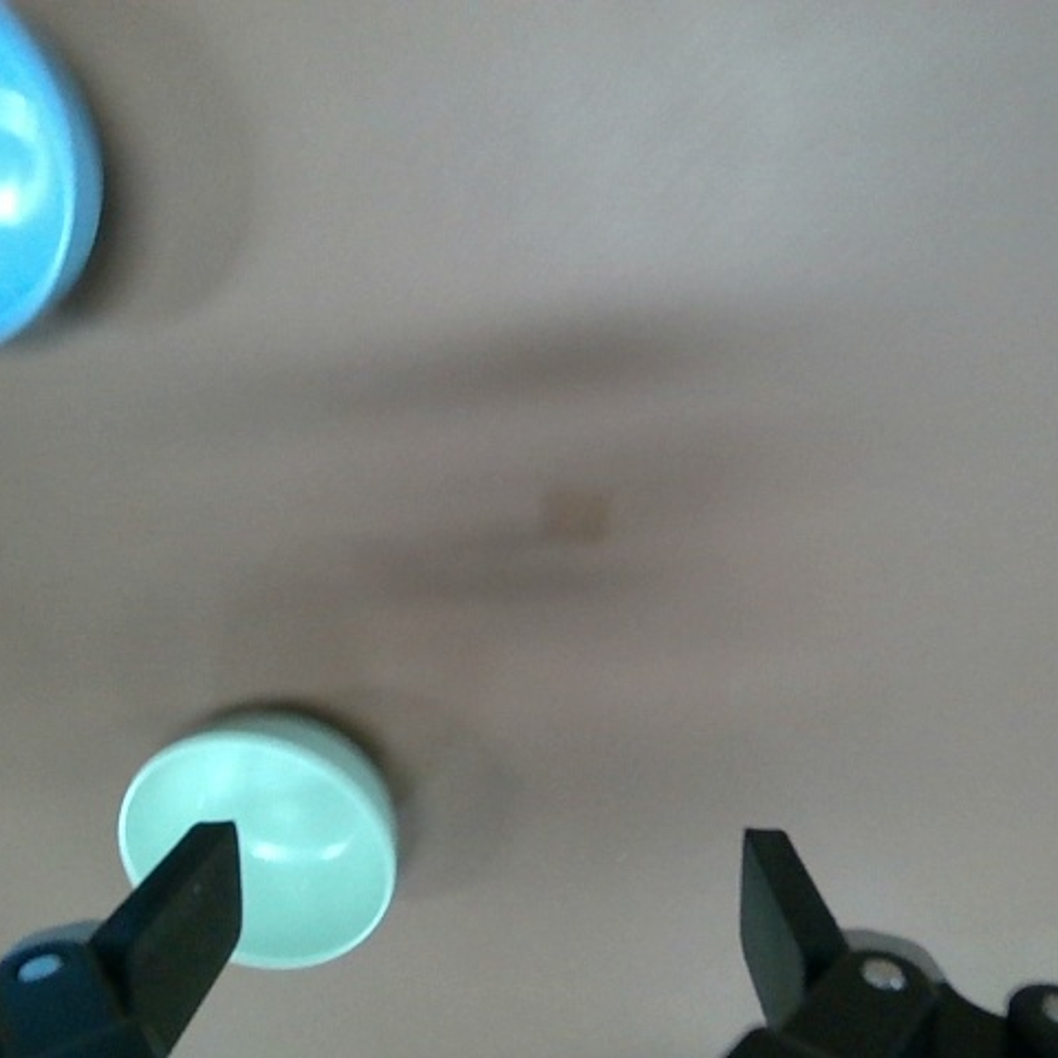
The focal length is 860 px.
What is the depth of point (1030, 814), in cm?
42.4
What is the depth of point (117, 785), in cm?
45.9
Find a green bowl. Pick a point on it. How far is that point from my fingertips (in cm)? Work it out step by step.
Where the fingertips would meet: pixel (498, 843), depth ~ 16.4 cm
Green bowl: pixel (300, 792), depth ~ 43.4 cm
Ahead = object depth - fingertip depth = 43.4 - 16.4 = 27.0 cm
Right of the fingertips ~ -11.9 cm
Down from the fingertips ~ 7.3 cm
Straight-line distance = sqrt(ahead**2 + right**2 + down**2) = sqrt(27.0**2 + (-11.9)**2 + 7.3**2) = 30.4 cm
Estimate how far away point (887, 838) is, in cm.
43.5
